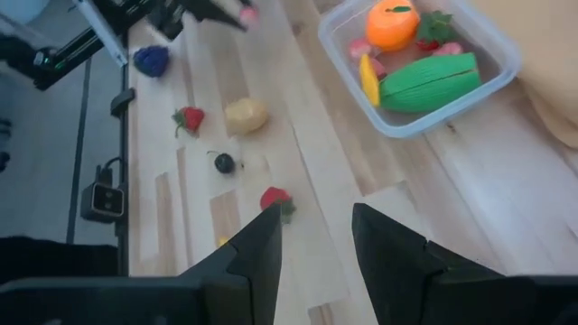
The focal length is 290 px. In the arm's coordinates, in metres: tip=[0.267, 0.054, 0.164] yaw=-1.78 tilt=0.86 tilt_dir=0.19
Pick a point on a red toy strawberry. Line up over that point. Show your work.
Red toy strawberry: pixel (275, 197)
Spot straight below the gripper: (385, 260)
Gap right in the picture ≈ -0.097 m
Gap up in the picture ≈ 0.062 m
Picture right, in the arm's axes = (cos(yaw), sin(yaw)) = (cos(-1.78), sin(-1.78)) = (-0.208, -0.978)
Picture up, in the arm's axes = (-sin(yaw), cos(yaw)) = (0.978, -0.208)
Move = gap right × picture right + gap up × picture up = -0.097 × (-0.208, -0.978) + 0.062 × (0.978, -0.208) = (0.081, 0.082) m
Target = tip + move = (0.267, 0.054) + (0.081, 0.082) = (0.348, 0.136) m
Length of the move = √(0.081² + 0.082²) = 0.115 m
Lined up before the move (within 0.02 m)? 0.115 ≥ 0.02, so no
